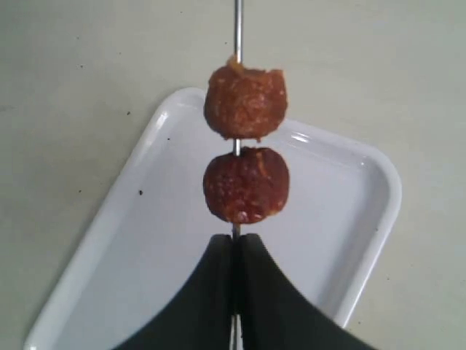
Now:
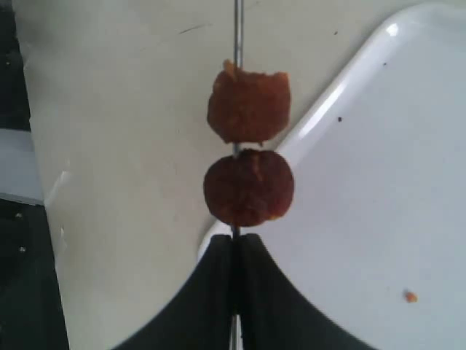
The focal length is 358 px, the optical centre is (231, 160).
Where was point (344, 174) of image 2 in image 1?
[148, 245]
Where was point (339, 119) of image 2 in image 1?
[140, 192]
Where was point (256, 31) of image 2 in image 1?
[59, 114]
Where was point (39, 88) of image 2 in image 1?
out of view
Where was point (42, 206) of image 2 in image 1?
out of view
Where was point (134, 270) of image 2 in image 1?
out of view
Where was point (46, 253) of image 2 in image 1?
out of view
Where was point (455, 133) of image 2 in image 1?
hidden
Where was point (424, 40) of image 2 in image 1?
[193, 117]
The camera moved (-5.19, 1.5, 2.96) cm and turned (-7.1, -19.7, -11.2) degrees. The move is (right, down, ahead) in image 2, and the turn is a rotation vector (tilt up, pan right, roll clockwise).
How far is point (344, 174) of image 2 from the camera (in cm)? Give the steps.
Same point in image 1: (148, 245)
Lens distortion: small
Without the rotation = (148, 245) rotated by (7.1, 19.7, 11.2) degrees = (262, 193)
Disparity in x = 262 − 344 = -82 px
Pixels from centre = 262 − 231 = 31 px
Depth = (focal length × move right − pixels from centre × move ahead) / disparity = (358 × (-5.19) − 31 × 2.96) / (-82) = (-1858.02 − 91.76) / (-82) = -1949.78 / (-82) = 23.8 cm
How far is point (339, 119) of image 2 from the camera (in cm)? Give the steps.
Same point in image 1: (140, 192)
Lens distortion: small
Without the rotation = (140, 192) rotated by (7.1, 19.7, 11.2) degrees = (264, 141)
Disparity in x = 264 − 339 = -75 px
Pixels from centre = 264 − 231 = 33 px
Depth = (focal length × move right − pixels from centre × move ahead) / disparity = (358 × (-5.19) − 33 × 2.96) / (-75) = (-1858.02 − 97.68) / (-75) = -1955.7 / (-75) = 26.1 cm
